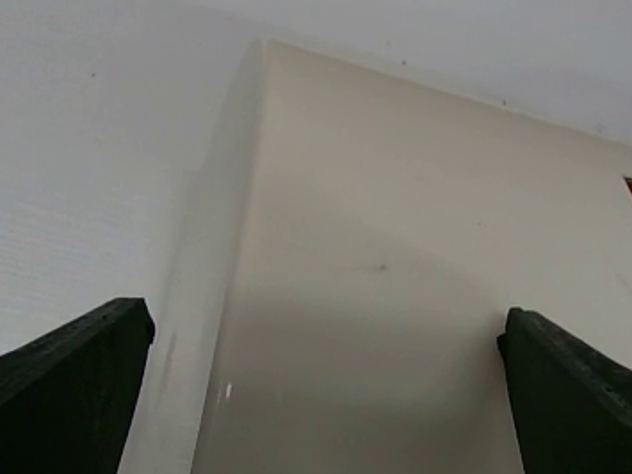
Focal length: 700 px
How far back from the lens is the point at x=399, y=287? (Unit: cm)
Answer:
15
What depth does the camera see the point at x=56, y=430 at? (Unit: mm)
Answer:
104
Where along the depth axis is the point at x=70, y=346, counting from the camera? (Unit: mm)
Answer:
112
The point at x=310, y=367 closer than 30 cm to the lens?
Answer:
yes
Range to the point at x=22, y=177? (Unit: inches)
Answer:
15
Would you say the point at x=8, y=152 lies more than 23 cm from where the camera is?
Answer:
yes
